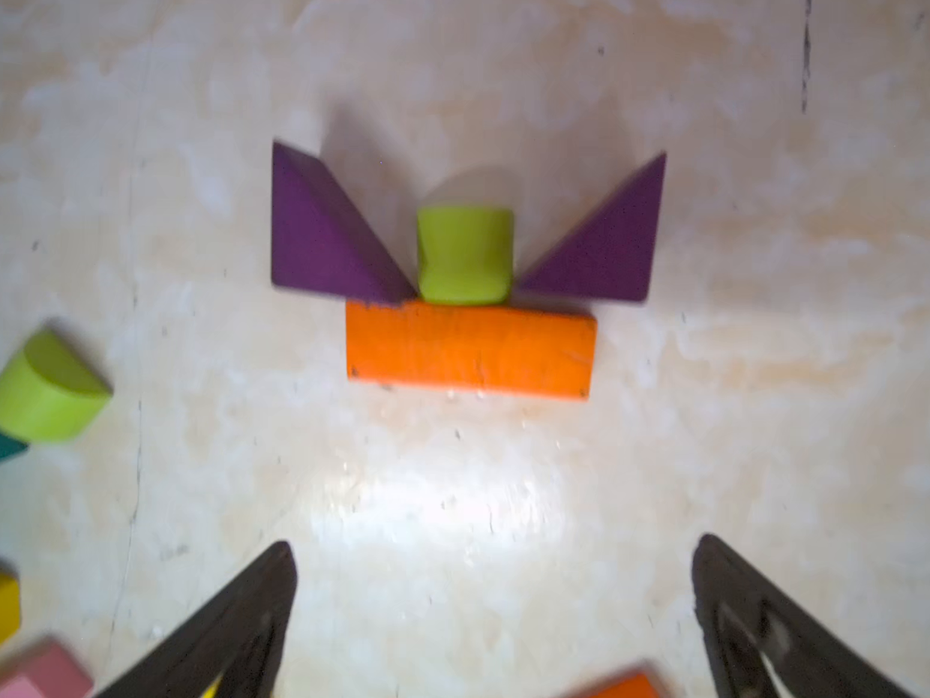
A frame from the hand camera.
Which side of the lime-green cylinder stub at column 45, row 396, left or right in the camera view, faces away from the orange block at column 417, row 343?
left
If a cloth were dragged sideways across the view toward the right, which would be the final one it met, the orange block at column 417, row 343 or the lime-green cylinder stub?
the orange block
